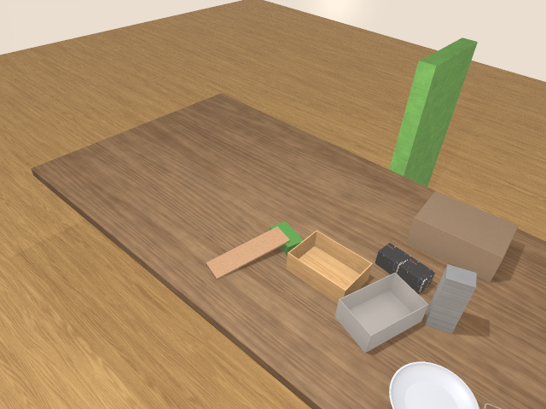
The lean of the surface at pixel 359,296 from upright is 0 degrees.
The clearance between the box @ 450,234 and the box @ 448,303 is 6.6 in.
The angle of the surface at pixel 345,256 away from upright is 0 degrees.
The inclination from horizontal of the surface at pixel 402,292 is 90 degrees.
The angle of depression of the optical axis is 39 degrees.
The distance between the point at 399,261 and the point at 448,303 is 6.8 in.
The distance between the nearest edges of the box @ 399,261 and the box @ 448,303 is 1.8 in.
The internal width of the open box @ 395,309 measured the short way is 3.9 in.
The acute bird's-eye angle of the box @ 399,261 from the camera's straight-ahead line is 45 degrees.
